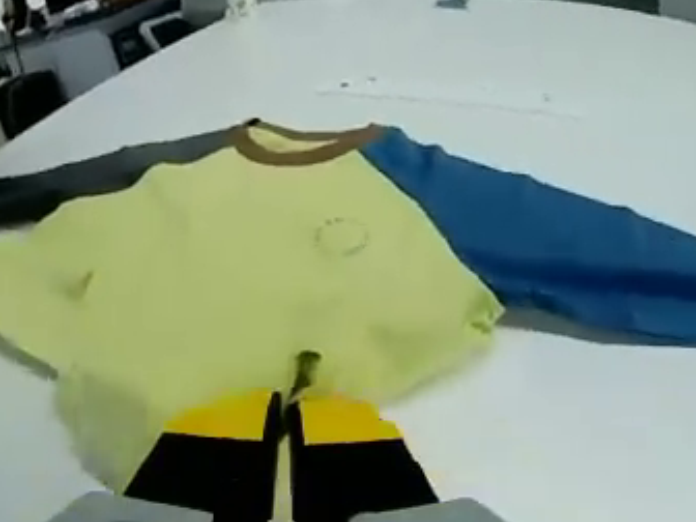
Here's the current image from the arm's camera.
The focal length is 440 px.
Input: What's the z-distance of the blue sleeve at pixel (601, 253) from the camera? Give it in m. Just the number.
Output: 0.232
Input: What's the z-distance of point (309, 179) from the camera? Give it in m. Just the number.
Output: 0.327
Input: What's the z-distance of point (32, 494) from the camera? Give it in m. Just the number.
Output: 0.154
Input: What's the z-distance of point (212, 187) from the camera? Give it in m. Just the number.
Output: 0.330
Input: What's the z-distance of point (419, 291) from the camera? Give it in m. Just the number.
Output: 0.237
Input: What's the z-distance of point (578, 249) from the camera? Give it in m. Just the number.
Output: 0.240
